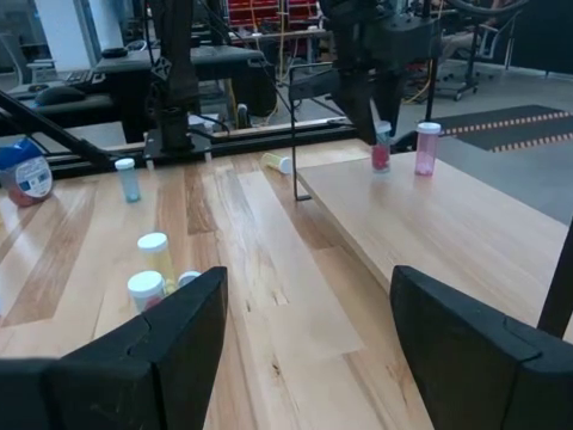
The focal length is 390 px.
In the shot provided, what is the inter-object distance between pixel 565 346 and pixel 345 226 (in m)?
0.33

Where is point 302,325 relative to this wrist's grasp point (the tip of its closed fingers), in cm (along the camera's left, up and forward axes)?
(-0.6, -7.6, 22.1)

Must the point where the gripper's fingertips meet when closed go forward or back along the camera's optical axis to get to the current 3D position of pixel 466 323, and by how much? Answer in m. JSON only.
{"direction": "back", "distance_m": 0.039}

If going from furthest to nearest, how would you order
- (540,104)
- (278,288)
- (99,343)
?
(540,104) > (278,288) > (99,343)

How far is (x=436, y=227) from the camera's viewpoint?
37.6cm

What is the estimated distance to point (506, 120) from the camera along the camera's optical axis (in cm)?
389.2

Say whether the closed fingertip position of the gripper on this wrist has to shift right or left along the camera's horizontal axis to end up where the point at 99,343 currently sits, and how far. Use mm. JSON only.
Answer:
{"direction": "left", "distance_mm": 38}

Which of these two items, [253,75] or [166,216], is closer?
[166,216]

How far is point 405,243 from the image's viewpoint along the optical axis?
35.2cm

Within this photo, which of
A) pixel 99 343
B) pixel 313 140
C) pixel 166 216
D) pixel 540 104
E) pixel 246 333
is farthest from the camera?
pixel 540 104

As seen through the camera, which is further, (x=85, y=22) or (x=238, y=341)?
(x=85, y=22)

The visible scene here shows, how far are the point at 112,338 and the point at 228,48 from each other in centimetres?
121.9

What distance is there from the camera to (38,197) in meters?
0.59

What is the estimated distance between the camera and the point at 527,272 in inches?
12.00

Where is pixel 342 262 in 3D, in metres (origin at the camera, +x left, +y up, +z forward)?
(-0.059, -0.050, 0.413)

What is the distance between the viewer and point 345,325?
32.7cm

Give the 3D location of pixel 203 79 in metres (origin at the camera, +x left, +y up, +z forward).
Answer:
(0.224, 0.365, 1.028)

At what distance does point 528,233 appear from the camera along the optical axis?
356 mm

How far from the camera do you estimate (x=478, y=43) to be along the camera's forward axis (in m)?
5.06

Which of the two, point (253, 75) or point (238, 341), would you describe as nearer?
point (238, 341)

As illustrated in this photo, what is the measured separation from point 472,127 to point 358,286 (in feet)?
12.95

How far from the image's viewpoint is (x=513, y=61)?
512.8 centimetres

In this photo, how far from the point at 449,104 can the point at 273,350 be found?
4.83 m

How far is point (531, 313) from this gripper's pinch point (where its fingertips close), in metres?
0.23

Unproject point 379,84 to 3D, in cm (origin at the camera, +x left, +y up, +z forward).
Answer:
(-11.0, 15.6, 46.0)

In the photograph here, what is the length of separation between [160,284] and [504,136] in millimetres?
3863

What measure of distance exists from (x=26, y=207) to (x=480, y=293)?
0.63 metres
